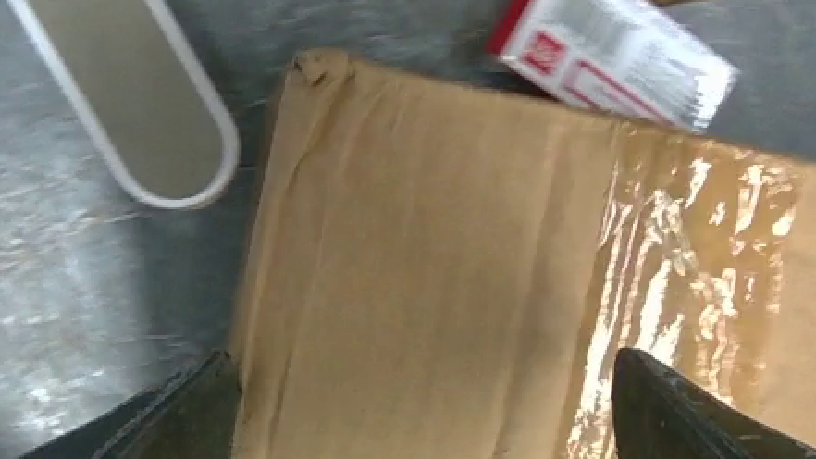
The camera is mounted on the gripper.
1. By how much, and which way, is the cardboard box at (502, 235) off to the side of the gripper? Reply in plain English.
Should be 0.6 inches right.
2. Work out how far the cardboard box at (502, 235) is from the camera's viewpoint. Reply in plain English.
The cardboard box at (502, 235) sits about 6.1 inches away.
